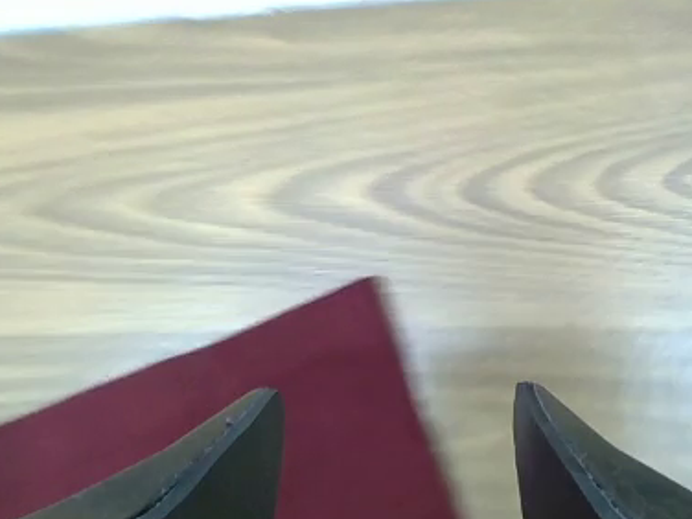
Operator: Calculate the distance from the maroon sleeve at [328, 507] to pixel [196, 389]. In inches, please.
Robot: 2.3
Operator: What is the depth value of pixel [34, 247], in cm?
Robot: 26.7
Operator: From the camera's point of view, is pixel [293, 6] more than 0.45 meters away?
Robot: No
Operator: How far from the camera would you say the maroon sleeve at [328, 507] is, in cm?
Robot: 22.5
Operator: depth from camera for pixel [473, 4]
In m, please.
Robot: 0.230
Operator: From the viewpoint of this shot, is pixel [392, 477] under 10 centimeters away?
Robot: No
